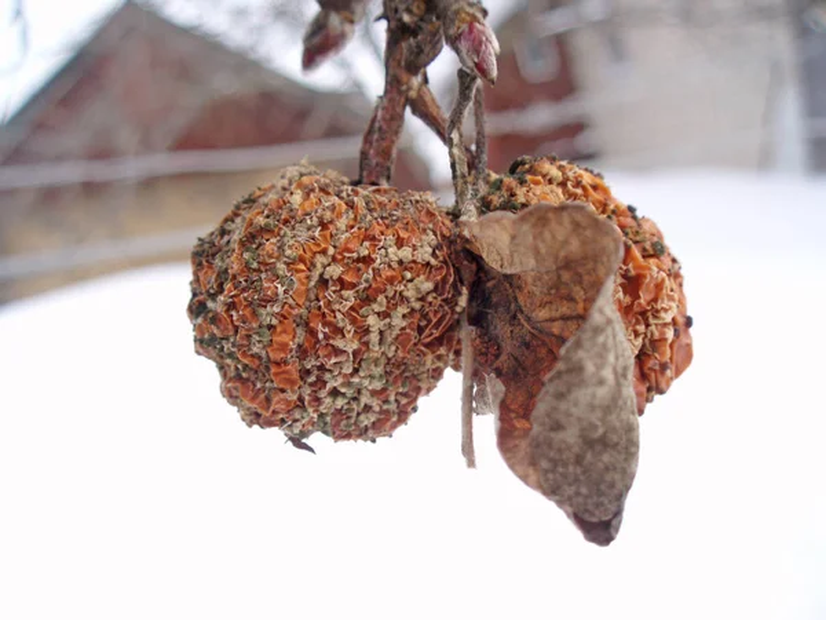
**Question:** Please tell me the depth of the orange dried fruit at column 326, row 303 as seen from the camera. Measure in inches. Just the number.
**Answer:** 6.6

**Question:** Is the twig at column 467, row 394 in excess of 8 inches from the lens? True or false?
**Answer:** false

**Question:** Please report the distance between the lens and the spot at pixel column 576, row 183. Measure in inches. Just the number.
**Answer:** 6.8

